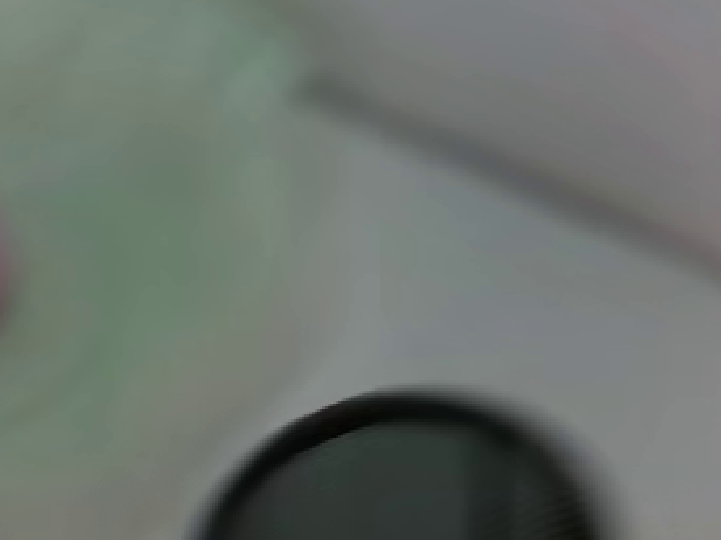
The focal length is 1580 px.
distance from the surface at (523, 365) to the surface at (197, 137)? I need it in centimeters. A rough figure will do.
It comes to 12 cm.
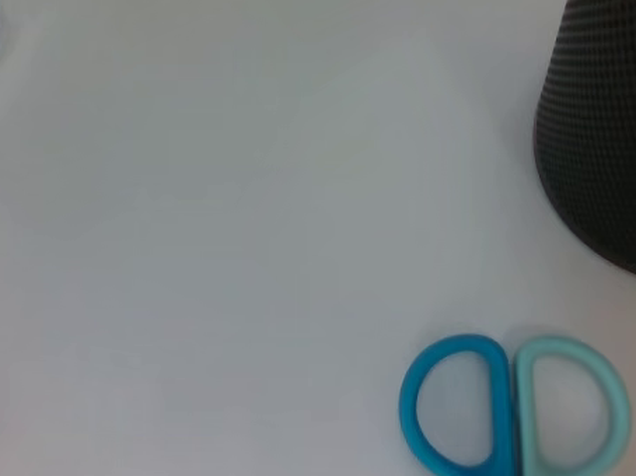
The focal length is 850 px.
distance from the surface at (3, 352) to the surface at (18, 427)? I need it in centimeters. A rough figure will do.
It comes to 2 cm.
